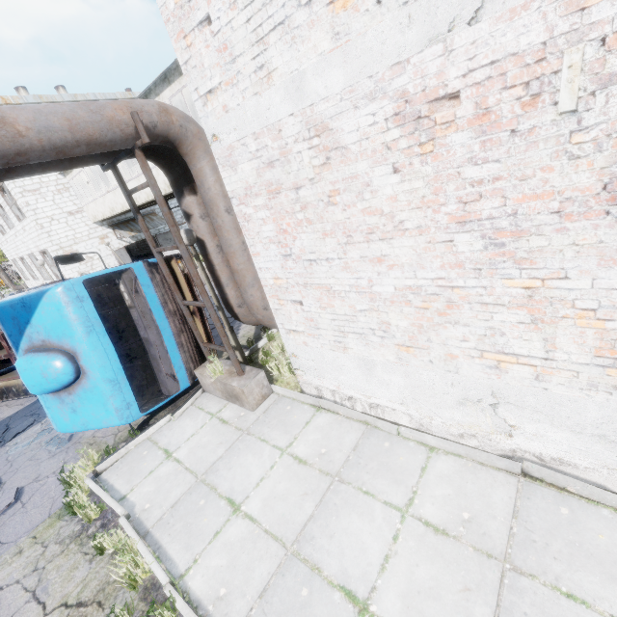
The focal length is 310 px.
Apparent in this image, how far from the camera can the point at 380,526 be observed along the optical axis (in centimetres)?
356

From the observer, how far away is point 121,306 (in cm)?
698

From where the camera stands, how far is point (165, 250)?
5418 millimetres

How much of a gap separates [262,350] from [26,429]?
251 inches

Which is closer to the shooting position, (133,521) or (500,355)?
(500,355)

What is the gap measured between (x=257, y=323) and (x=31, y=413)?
280 inches

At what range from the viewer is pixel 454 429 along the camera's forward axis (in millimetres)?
4145

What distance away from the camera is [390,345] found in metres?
4.09

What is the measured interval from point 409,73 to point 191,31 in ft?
8.93

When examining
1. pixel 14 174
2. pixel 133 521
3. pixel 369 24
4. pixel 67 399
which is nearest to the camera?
pixel 369 24

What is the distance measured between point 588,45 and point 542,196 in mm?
902

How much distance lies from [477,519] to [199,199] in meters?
6.43

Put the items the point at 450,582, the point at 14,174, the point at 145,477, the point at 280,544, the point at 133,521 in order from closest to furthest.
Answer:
the point at 450,582, the point at 280,544, the point at 14,174, the point at 133,521, the point at 145,477

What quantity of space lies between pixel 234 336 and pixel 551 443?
17.8 ft

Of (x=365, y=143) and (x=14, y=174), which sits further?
(x=14, y=174)

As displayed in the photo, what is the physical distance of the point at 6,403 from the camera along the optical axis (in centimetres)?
965

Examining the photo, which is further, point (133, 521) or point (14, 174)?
point (133, 521)

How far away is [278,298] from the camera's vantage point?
5.05m

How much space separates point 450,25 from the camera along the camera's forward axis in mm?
2236

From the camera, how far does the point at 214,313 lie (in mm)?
5539

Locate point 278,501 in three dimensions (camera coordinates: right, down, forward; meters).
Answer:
(-0.41, 2.62, 4.19)

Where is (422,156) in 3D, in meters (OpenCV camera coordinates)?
(1.02, -1.36, 2.76)

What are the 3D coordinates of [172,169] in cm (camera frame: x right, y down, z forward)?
(-248, -253, 561)
